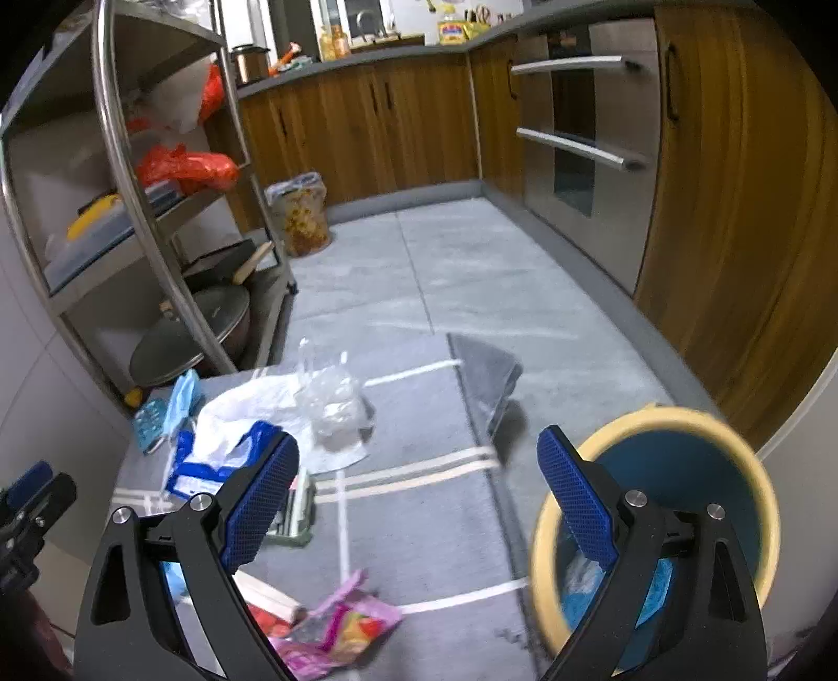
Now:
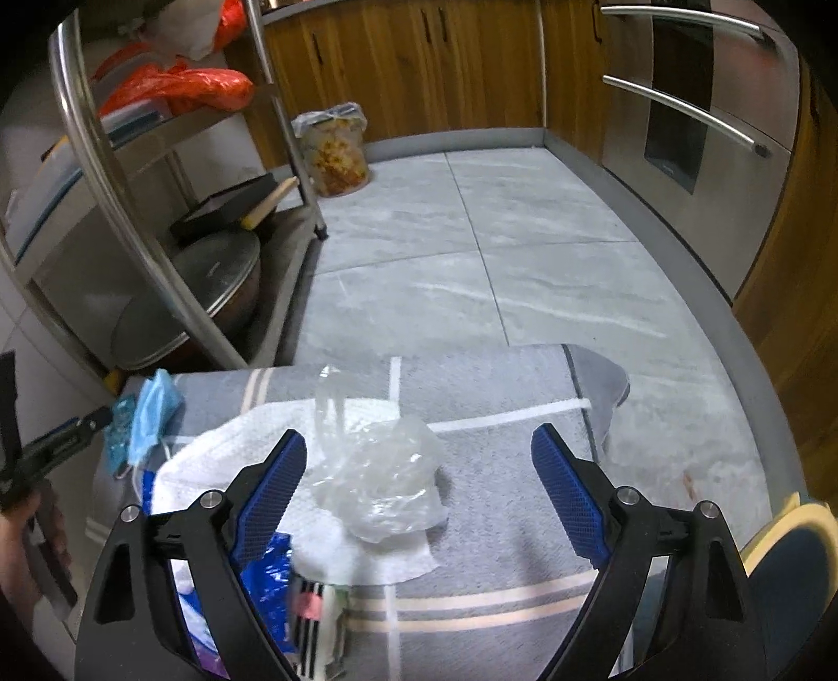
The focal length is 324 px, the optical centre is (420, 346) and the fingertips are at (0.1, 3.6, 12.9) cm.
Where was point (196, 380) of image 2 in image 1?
[212, 381]
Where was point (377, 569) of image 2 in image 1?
[332, 460]
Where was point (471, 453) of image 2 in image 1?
[386, 393]
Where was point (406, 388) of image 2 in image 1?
[349, 365]
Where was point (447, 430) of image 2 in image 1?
[373, 384]
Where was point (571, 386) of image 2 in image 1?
[448, 353]
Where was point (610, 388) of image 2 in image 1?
[497, 363]
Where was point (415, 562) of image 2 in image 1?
[354, 452]
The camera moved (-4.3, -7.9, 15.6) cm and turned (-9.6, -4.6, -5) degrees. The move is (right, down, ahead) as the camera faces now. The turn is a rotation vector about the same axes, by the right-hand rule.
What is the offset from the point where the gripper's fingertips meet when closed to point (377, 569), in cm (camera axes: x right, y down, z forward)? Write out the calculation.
Same point in image 1: (332, 460)
Lens distortion: too large to triangulate
Depth ~ 15.9 cm
Right of the camera ~ -2.6 cm
Down from the camera ~ 13.4 cm
Offset = (right, down, depth) - fingertips = (-2.6, 13.4, 15.9) - (0.1, 3.6, 12.9) = (-2.7, 9.8, 3.0) cm
Would the fingertips close on that exact spot? no
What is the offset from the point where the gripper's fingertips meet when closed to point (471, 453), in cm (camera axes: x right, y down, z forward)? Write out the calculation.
Same point in image 1: (386, 393)
Lens distortion: small
Corrected for the turn = (386, 393) rotated by (9.6, 4.6, 5) degrees = (411, 336)
Parallax in y = 336 - 453 = -117 px
Pixels from centre = 336 - 346 = -10 px
Depth = (focal length * move down - pixels from centre * move ahead) / parallax = (324 * (-7.9) - (-10) * 15.6) / (-117) = (-2559.6 - (-156)) / (-117) = -2403.6 / (-117) = 20.5 cm
Right of the camera ~ 3.4 cm
Down from the camera ~ 7.2 cm
Offset = (right, down, depth) - fingertips = (3.4, 7.2, 20.5) - (0.1, 3.6, 12.9) = (3.3, 3.6, 7.6) cm
Would the fingertips close on that exact spot? no
